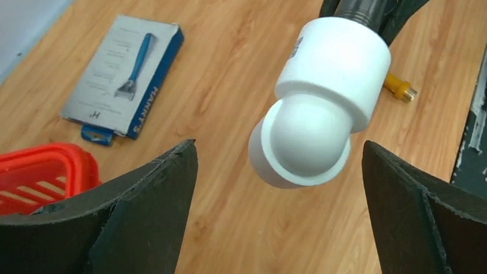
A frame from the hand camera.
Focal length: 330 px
> Would a depth camera at this viewpoint give the white elbow fitting at (x=335, y=71) a greater depth reading than the yellow valve at (x=395, y=85)?
no
> Sorting objects by depth in ascending order, with depth measured from the camera, which comes first, the yellow valve at (x=395, y=85) or the white elbow fitting at (x=335, y=71)?
the white elbow fitting
